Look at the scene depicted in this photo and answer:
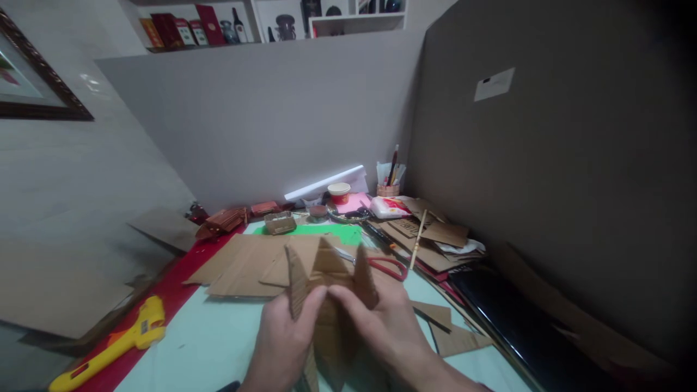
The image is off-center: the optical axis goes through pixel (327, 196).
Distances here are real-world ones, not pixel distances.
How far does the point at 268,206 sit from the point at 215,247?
0.710ft

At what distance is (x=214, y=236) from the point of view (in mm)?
487

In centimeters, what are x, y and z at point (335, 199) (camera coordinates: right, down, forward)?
(2.6, 1.4, 57.9)

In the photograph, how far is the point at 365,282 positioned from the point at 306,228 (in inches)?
14.16

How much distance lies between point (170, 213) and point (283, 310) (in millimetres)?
1663

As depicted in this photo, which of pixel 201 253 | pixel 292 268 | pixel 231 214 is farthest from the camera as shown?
pixel 231 214

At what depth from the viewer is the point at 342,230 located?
491 millimetres

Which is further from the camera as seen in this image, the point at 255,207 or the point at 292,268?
the point at 255,207

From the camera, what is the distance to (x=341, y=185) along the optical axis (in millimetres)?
563

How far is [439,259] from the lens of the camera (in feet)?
1.076

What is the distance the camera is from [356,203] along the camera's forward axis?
0.594 metres

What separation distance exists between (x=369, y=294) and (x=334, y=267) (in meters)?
0.049

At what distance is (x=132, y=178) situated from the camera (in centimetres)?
111.3

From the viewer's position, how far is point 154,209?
1.249m

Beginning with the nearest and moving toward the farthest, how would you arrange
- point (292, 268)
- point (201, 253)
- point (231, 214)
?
point (292, 268) → point (201, 253) → point (231, 214)

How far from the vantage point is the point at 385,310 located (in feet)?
0.538

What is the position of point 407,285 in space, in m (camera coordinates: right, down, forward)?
(0.146, 0.219, 0.311)

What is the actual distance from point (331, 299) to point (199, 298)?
0.995 ft

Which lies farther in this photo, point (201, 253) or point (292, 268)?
point (201, 253)

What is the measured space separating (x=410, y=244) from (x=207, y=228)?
0.559 metres

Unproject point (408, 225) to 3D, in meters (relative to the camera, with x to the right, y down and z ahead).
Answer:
(0.207, 0.101, 0.438)

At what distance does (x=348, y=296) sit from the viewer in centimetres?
18.7

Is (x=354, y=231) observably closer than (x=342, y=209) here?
Yes
